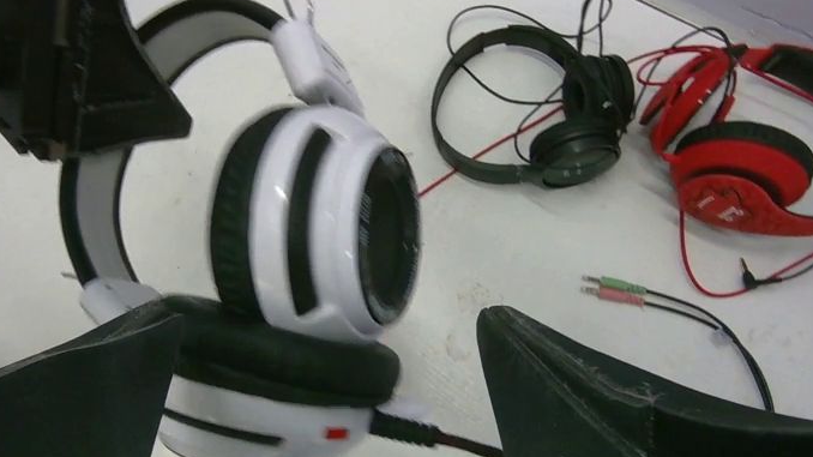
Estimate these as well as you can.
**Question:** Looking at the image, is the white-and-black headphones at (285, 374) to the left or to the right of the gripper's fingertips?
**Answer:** left

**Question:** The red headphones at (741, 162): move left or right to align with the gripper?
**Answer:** left

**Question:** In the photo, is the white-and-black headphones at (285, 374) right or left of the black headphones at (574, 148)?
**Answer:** left

